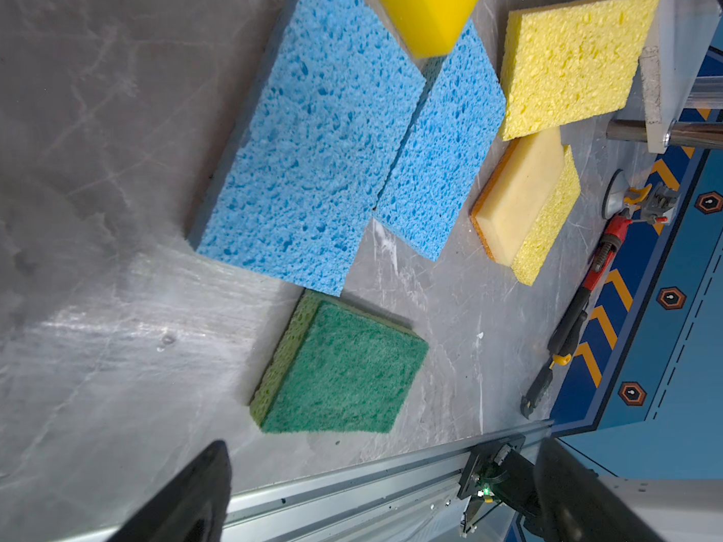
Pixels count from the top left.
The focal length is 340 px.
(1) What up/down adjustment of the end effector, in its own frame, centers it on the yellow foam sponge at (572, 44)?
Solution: 10.8 cm up
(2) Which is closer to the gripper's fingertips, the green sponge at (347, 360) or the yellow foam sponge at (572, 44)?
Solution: the green sponge
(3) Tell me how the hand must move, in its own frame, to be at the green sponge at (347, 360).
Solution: 1.9 cm left, then 4.9 cm down, then 9.5 cm forward
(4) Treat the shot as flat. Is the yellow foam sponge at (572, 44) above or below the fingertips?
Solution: above
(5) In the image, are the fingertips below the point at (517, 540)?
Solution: no
